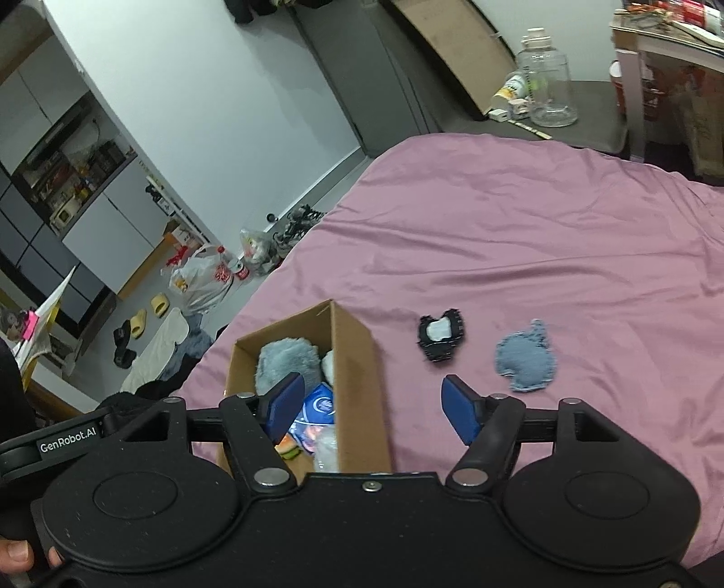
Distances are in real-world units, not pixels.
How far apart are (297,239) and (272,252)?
14.3cm

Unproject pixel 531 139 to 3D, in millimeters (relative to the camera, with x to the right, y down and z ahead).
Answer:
(325, -327, 578)

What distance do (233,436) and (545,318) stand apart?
338 millimetres

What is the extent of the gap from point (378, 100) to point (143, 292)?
191.0 cm

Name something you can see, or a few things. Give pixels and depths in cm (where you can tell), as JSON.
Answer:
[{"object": "blue tissue pack", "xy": [319, 407], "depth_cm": 34.7}, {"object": "large clear bottle", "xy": [548, 86]}, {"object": "grey fluffy plush", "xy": [283, 362], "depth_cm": 35.0}, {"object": "cardboard box", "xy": [360, 362], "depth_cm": 33.8}]

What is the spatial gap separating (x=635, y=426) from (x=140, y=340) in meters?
2.067

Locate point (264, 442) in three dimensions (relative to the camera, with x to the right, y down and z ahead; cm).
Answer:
(-2.5, 3.2, 6.9)

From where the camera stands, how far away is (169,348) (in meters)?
1.400

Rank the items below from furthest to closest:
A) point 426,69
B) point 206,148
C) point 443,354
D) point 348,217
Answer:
point 206,148 → point 426,69 → point 348,217 → point 443,354

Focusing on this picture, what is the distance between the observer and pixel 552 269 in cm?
35.7

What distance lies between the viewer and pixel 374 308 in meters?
0.440

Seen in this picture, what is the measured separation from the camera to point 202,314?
4.754ft

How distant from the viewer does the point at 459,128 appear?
723mm

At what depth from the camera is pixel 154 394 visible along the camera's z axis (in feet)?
3.481

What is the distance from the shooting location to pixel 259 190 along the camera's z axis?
1.421 meters

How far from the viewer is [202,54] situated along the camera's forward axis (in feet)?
3.223

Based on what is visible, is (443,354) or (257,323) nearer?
(443,354)

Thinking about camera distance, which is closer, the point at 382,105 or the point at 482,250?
the point at 482,250
